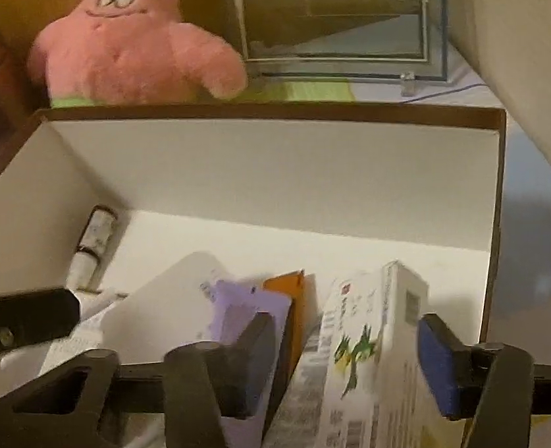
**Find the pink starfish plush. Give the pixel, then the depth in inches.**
(130, 28), 15.6 inches

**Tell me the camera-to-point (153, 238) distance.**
Approx. 15.6 inches

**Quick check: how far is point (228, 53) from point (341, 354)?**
Approx. 11.5 inches

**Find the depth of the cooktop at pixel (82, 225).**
This photo doesn't show any cooktop.

